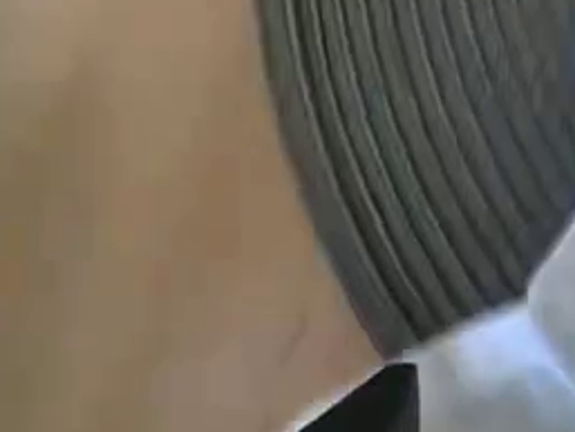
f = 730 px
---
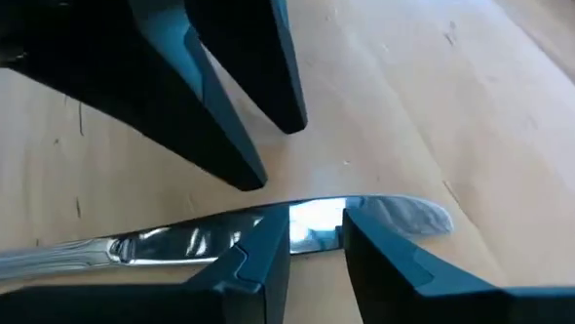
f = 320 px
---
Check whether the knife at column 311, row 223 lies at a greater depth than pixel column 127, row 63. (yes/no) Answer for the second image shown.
Yes.
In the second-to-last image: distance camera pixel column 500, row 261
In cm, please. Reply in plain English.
15.4 cm, roughly.
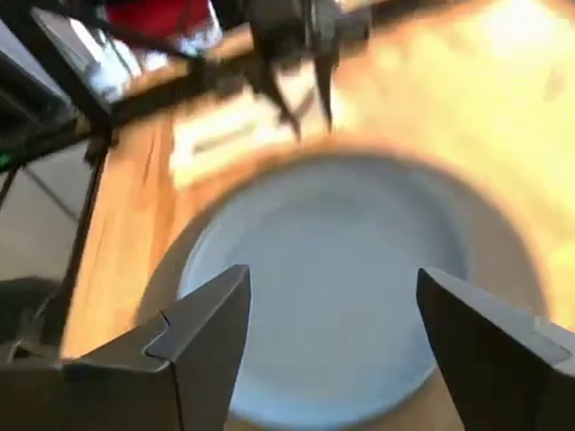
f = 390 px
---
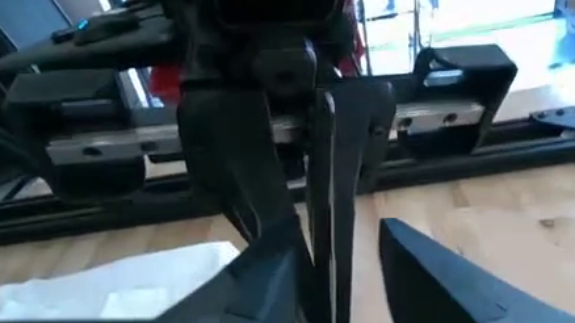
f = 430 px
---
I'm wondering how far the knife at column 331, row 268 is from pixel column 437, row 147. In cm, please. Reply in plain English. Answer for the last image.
It comes to 9.9 cm.
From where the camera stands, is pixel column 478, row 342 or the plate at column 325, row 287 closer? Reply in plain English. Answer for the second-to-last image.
Pixel column 478, row 342 is in front.
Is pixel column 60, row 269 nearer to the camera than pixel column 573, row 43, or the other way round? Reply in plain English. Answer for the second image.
Pixel column 60, row 269 is the nearer one.
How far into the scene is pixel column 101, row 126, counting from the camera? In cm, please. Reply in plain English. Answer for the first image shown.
I'd estimate 18.9 cm.
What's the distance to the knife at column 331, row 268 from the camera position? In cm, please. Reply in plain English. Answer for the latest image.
That's 11.8 cm.
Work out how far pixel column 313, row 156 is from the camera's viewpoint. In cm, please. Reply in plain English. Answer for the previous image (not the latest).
Estimated at 47.3 cm.
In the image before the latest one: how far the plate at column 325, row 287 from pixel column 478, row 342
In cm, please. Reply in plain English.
My estimate is 27.4 cm.
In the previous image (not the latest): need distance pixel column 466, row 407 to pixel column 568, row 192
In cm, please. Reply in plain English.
~34.2 cm
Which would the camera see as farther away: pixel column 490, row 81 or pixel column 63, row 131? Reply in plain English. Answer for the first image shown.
Pixel column 63, row 131 is further away.
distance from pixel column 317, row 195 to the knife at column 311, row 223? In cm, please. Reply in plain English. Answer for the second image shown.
About 1.2 cm, straight-line.
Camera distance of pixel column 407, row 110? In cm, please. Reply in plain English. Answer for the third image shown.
Roughly 47.9 cm.
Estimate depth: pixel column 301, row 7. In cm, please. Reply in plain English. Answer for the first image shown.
17.9 cm from the camera.
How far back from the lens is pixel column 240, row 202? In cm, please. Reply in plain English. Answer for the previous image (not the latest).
Looks like 44.3 cm.
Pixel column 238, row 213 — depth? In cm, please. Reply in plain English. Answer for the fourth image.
The camera is 15.4 cm from pixel column 238, row 213.
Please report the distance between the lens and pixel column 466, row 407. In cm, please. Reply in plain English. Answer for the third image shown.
8.1 cm or so.
